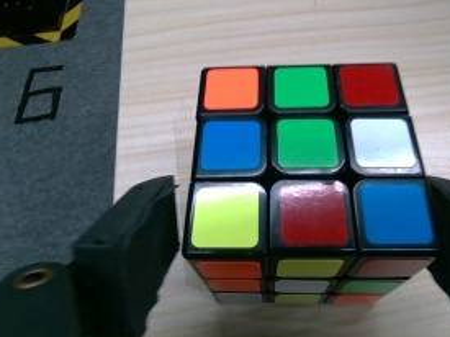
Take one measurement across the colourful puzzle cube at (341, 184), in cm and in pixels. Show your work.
Physical span ≈ 4.9 cm
Opposite edges: (192, 184), (424, 184)
Span in the image = 424 - 192 = 232 px
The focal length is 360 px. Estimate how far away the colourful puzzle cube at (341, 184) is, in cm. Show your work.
Depth = focal length * physical span / span in the image = 360 * 4.9 / 232 = 7.6 cm
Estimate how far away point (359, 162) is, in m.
0.085
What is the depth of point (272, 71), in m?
0.100
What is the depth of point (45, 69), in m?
1.015
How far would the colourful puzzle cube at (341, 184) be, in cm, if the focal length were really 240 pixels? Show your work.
Depth = focal length * physical span / span in the image = 240 * 4.9 / 232 = 5.1 cm
